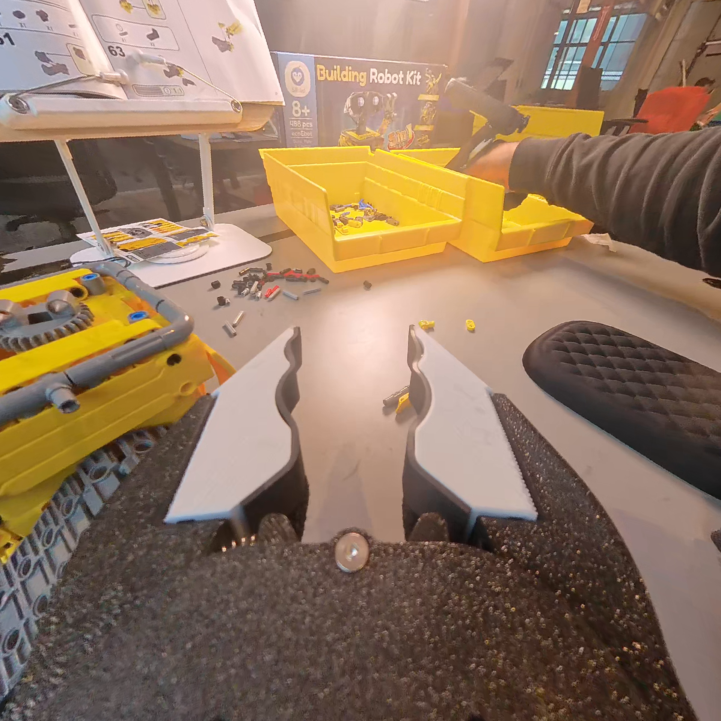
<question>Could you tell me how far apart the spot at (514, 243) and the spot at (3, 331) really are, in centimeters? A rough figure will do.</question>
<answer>49</answer>
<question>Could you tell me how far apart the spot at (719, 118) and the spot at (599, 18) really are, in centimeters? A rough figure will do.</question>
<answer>309</answer>
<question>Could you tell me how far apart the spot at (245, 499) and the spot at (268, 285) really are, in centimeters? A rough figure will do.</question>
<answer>35</answer>
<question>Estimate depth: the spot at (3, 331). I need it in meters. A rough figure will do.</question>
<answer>0.11</answer>
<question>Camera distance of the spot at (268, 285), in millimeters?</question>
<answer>376</answer>
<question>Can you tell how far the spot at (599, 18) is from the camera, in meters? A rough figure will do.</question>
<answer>4.24</answer>
